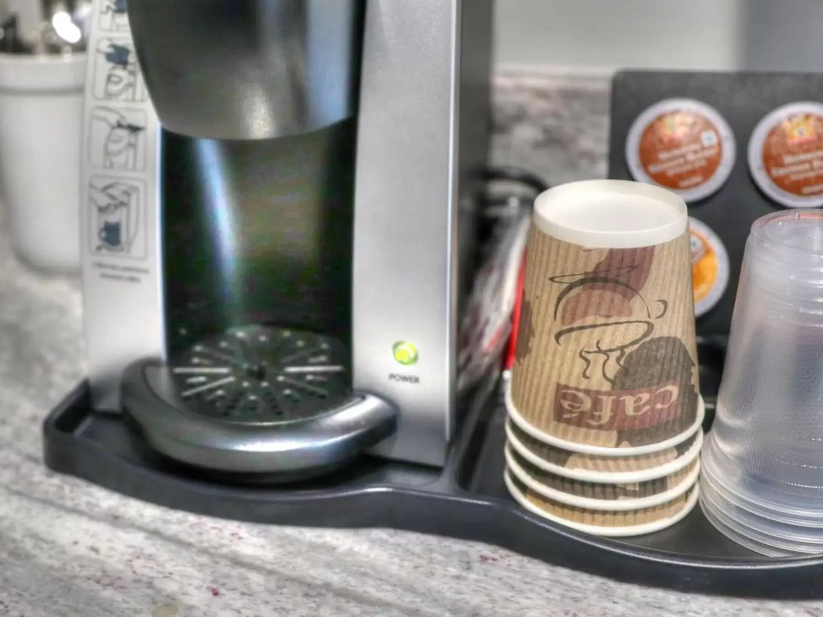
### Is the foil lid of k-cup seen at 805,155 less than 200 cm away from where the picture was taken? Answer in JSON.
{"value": true}

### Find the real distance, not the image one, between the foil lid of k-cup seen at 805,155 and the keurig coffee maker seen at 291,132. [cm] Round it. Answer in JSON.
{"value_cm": 24}

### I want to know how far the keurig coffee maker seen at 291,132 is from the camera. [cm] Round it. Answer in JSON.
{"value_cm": 64}

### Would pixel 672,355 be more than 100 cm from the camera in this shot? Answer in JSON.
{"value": false}

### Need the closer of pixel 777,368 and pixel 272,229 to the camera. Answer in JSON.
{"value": "pixel 777,368"}

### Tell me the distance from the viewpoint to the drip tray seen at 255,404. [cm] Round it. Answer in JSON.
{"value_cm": 68}

